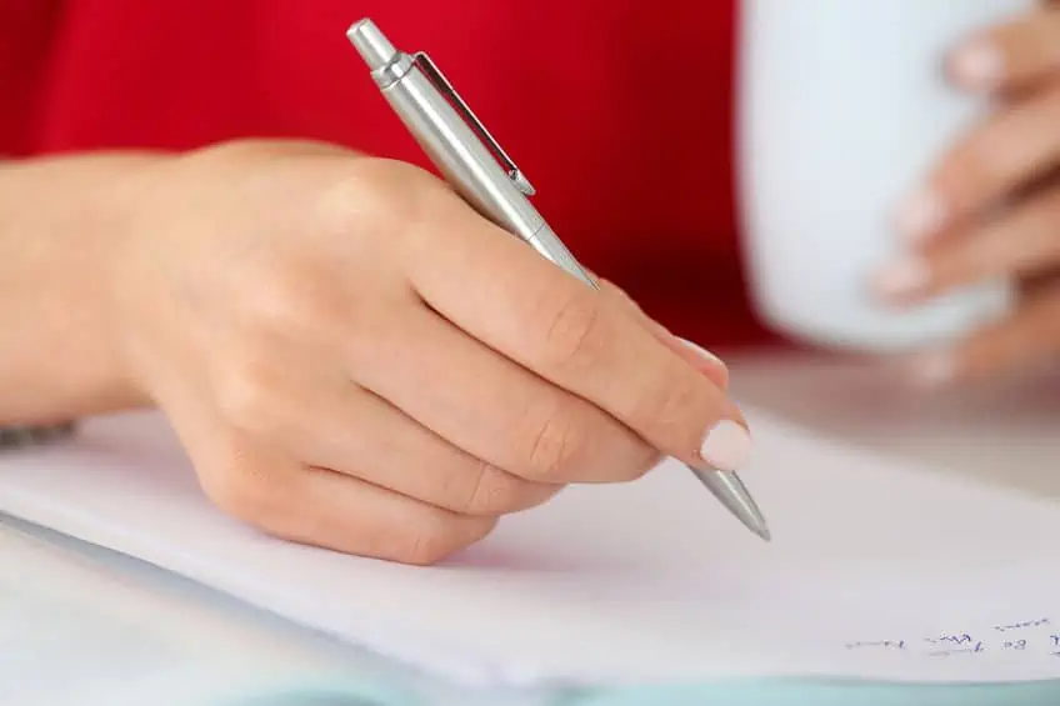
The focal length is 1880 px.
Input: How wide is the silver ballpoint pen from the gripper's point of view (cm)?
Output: 1.1 cm
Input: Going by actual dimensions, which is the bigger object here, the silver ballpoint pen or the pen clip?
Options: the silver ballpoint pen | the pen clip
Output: the silver ballpoint pen
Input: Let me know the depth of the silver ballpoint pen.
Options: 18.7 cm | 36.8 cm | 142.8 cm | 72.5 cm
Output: 36.8 cm
